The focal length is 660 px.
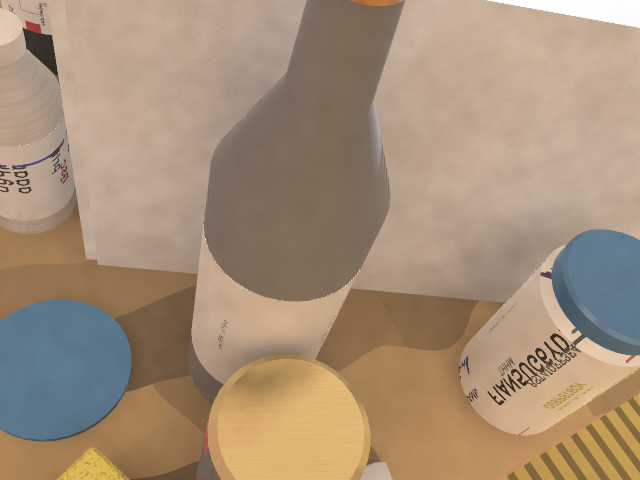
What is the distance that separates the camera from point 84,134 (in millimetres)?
336

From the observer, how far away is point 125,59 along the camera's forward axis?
11.66 inches

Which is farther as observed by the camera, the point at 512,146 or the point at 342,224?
the point at 512,146

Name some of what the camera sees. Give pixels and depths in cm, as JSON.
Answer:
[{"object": "coaster", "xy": [60, 369], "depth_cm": 39.3}]

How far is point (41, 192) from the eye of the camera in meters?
0.413

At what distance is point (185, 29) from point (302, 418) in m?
0.177

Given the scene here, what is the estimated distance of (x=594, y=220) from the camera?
40.5 centimetres

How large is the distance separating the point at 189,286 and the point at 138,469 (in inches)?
4.80

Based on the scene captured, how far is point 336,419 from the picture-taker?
0.300 m

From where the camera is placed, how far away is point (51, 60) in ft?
1.674

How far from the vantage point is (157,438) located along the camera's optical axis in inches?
15.22

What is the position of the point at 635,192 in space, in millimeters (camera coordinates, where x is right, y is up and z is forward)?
(182, 27, 382)

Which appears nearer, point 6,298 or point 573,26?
point 573,26

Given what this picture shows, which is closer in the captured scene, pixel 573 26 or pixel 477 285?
pixel 573 26

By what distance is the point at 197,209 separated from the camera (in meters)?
0.390

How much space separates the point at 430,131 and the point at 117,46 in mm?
155

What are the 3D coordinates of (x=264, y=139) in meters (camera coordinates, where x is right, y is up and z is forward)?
(-0.020, 0.036, 0.237)

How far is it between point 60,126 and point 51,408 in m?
0.164
